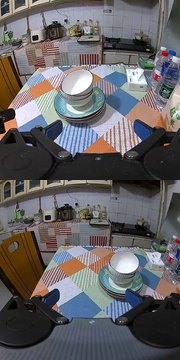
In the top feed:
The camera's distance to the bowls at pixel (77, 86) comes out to 0.426 m.
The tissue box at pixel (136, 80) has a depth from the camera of 0.508 m.
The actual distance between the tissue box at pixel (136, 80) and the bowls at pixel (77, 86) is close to 0.279 m.
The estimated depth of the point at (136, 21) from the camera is 1.442 m.
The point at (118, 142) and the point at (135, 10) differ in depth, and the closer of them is the point at (118, 142).
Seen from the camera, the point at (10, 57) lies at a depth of 0.669 m.
